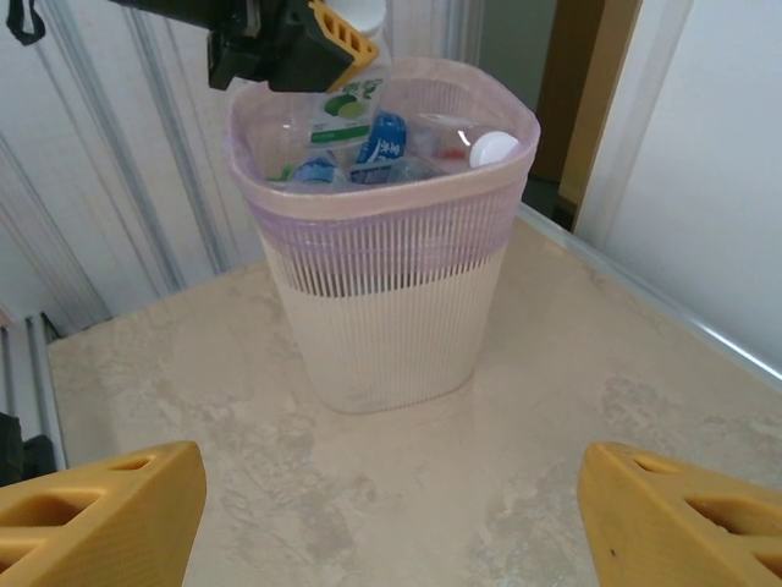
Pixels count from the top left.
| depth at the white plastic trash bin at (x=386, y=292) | 39.1 cm. |
